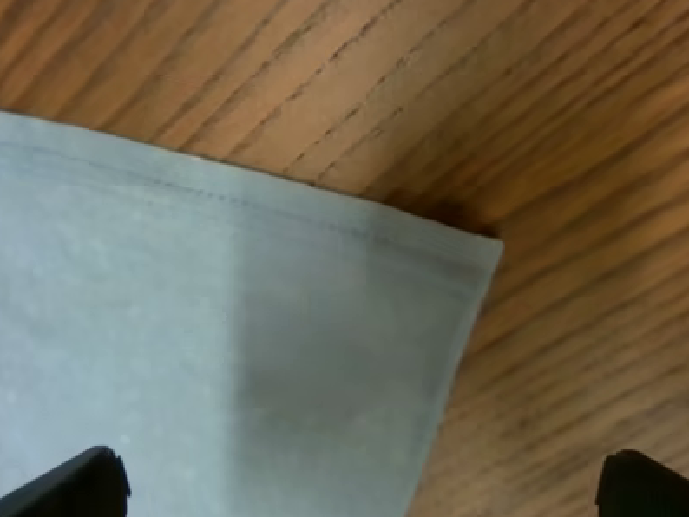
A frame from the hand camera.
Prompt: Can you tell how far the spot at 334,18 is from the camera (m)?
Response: 0.139 meters.

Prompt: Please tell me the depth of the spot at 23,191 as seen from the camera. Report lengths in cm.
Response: 16.0 centimeters.

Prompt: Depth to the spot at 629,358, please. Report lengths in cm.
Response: 14.7 centimeters.

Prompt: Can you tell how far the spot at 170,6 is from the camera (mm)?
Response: 144 millimeters.

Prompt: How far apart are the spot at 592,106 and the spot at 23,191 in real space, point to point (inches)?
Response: 6.0 inches.

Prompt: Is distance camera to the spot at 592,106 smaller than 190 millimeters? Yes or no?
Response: Yes.

